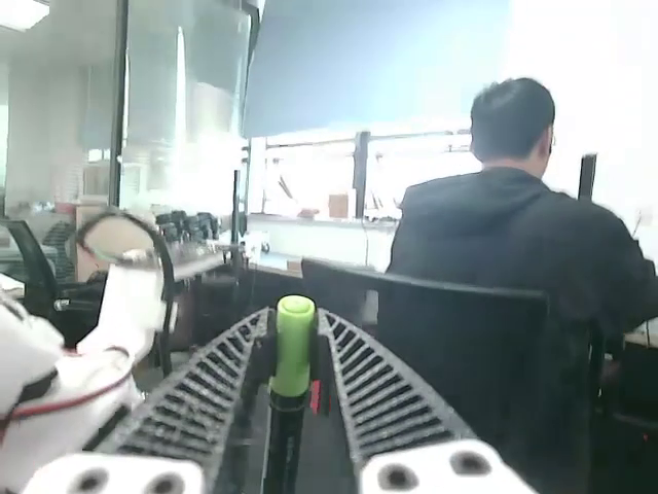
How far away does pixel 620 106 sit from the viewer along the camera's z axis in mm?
1359

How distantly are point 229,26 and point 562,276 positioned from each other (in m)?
1.99

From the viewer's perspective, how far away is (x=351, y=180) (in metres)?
1.81

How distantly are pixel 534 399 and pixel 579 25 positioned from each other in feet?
4.22

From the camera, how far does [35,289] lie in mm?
1177

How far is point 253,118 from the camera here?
217.7cm

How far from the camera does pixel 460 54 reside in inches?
65.00

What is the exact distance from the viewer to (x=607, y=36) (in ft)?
4.57

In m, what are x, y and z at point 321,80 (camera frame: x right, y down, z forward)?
(-0.009, -0.678, 1.978)

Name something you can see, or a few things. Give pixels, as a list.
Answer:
- green-capped marker (294, 340)

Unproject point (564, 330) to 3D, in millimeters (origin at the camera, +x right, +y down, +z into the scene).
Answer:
(334, 124, 648)

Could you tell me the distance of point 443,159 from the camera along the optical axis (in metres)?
1.66

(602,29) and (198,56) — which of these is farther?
(198,56)

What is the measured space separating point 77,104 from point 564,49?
1.75 metres

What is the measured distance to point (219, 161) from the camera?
213.1cm

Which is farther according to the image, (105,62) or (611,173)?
(105,62)

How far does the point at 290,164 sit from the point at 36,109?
97.8cm
